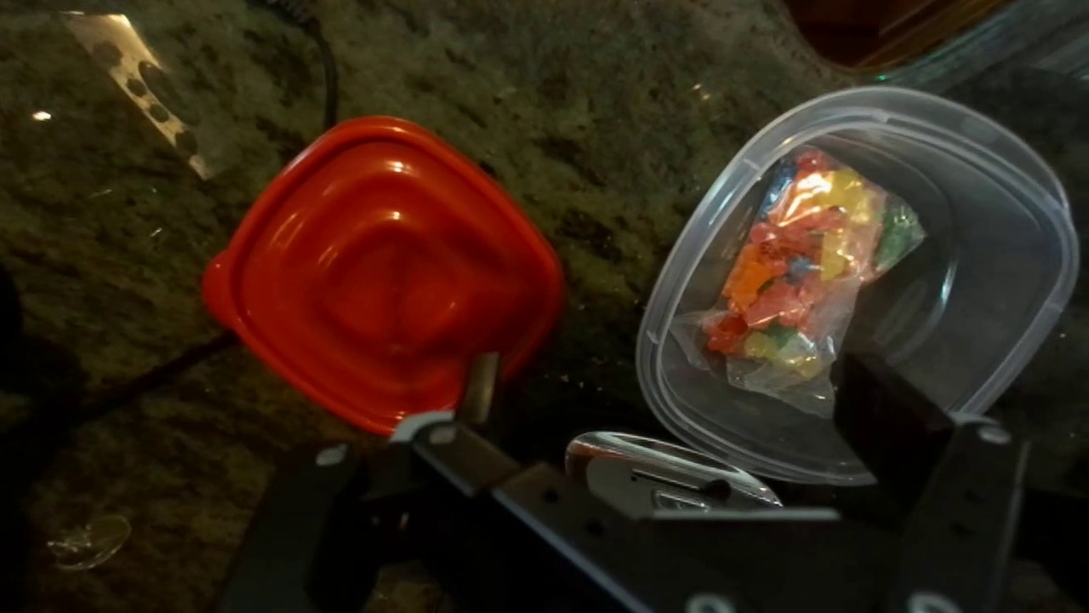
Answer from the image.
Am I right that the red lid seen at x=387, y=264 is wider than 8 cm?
yes
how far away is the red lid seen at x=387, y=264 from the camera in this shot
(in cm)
approximately 32.6 cm
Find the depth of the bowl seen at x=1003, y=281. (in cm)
approximately 26.9 cm
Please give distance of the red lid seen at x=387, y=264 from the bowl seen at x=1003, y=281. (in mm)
approximately 285 mm
